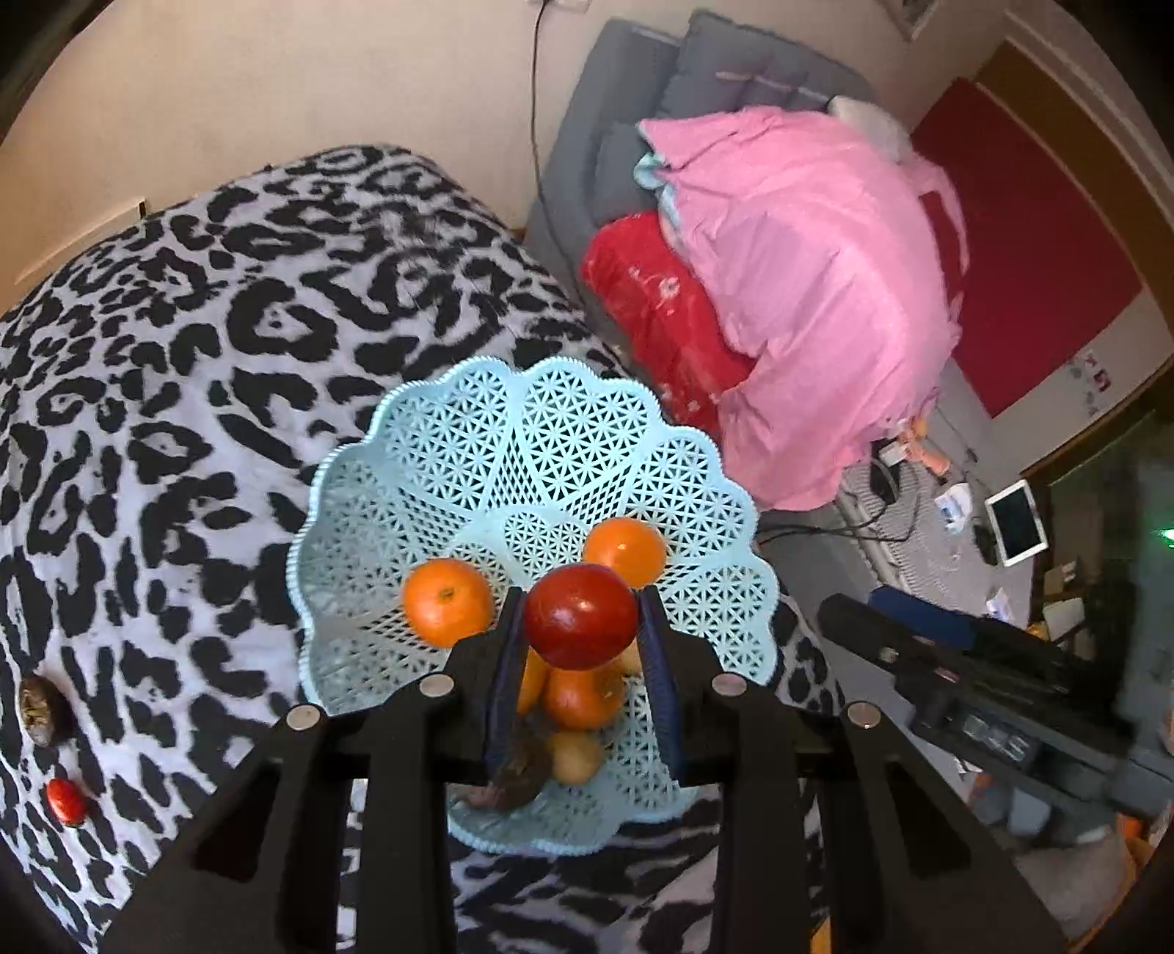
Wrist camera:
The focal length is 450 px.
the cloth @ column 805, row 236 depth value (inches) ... 29.1
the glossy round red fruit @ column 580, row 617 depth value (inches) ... 4.1
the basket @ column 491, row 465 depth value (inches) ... 8.9
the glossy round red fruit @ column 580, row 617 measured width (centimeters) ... 2.8
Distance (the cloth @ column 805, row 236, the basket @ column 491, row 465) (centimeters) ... 87.2
